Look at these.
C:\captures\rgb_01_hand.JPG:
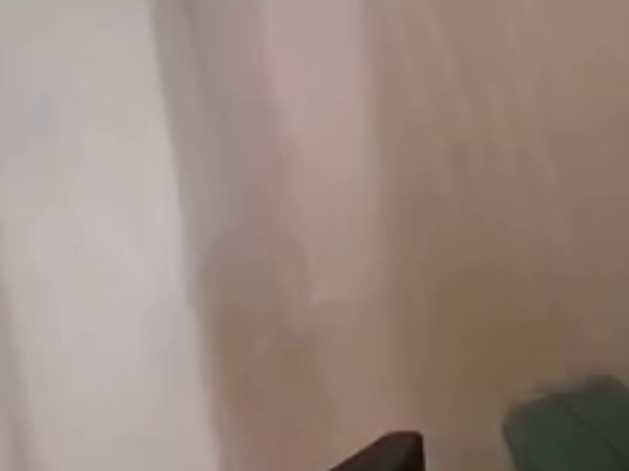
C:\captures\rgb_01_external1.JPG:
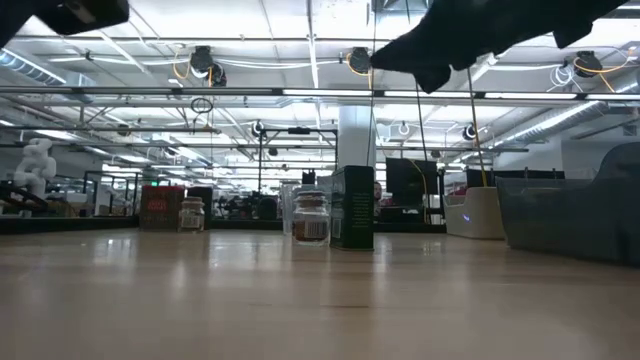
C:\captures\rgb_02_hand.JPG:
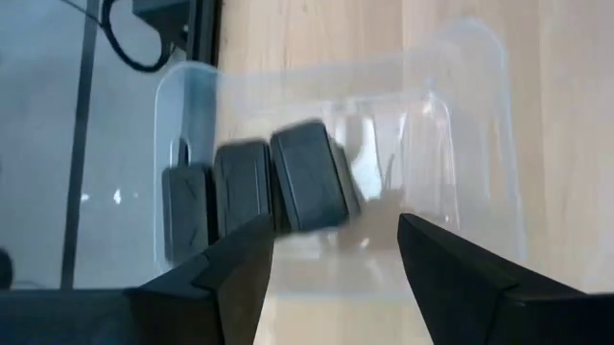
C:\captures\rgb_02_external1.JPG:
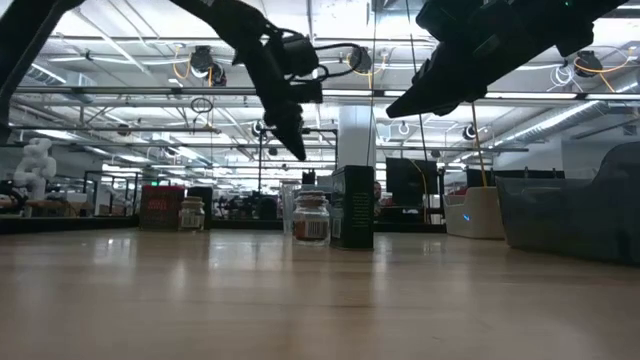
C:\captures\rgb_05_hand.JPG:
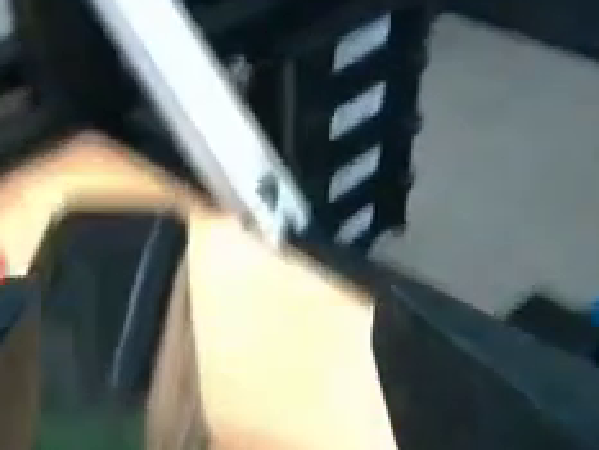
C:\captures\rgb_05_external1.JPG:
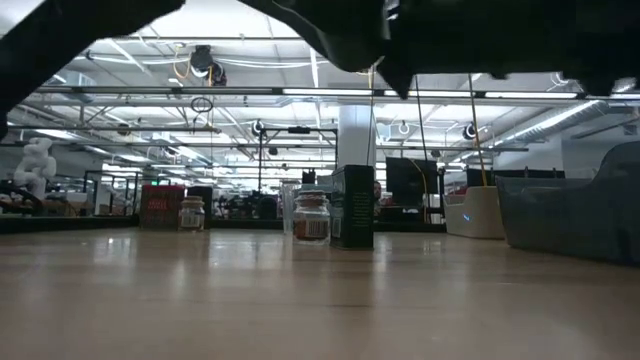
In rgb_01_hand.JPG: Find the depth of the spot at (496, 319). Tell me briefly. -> It's roughly 207 mm from the lens.
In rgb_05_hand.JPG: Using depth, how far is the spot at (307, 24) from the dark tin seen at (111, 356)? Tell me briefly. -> Straight line: 323 mm.
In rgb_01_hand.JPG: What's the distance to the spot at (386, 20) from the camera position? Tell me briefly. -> 208 mm, roughly.
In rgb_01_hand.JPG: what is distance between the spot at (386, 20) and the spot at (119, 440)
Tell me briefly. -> 116 mm
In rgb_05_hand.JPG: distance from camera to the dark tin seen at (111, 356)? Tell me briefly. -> The dark tin seen at (111, 356) sits about 154 mm away.
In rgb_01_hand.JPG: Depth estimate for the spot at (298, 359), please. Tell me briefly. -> 210 mm or so.
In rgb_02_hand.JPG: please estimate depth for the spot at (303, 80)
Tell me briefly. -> Depth: 254 mm.
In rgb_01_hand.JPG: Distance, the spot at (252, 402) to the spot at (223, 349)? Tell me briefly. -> 14 mm or so.
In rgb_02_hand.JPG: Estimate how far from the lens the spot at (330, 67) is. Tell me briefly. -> Approximately 250 mm.
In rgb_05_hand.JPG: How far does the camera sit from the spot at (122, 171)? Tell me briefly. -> Approximately 348 mm.
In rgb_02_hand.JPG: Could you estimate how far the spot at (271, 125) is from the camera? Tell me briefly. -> I'd estimate 257 mm.
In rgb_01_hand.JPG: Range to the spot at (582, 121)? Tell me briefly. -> It's about 205 mm away.
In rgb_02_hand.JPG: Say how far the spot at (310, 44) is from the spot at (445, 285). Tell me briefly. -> roughly 226 mm
